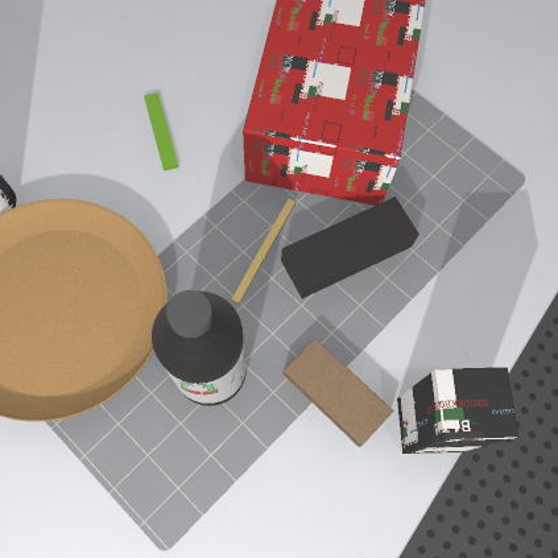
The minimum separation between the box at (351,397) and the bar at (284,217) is 80 mm.
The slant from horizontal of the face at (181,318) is 0 deg.
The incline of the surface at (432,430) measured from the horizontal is 90 deg.
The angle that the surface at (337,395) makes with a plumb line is 90 deg.
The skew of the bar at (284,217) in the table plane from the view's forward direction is 22 deg.
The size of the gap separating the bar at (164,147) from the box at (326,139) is 74 mm.
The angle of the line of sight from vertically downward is 21 deg.
